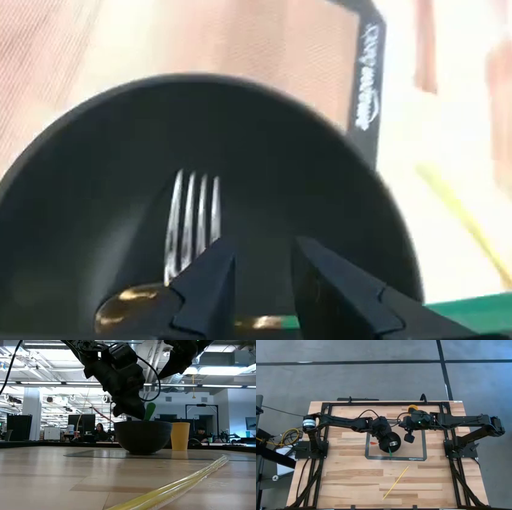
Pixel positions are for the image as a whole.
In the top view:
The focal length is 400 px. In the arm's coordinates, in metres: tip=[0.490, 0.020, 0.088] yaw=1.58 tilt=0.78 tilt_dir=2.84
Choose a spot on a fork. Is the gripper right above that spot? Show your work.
Fork: pixel (191, 223)
Where the gripper would land: (196, 297)
Offset right in the picture ≈ -0.009 m
Offset up in the picture ≈ 0.029 m
Picture right, in the arm's axes = (cos(yaw), sin(yaw)) = (cos(1.58), sin(1.58)) = (-0.009, 1.000)
Picture up, in the arm's axes = (-sin(yaw), cos(yaw)) = (-1.000, -0.009)
Move = offset right * picture right + offset up * picture up = -0.009 * (-0.009, 1.000) + 0.029 * (-1.000, -0.009) = (-0.029, -0.009) m
Target = tip + move = (0.490, 0.020) + (-0.029, -0.009) = (0.461, 0.011) m
Distance to move = sqrt((-0.029)^2 + (-0.009)^2) = 0.030 m
Lined up (within 0.02 m)? 0.030 >= 0.02, so no
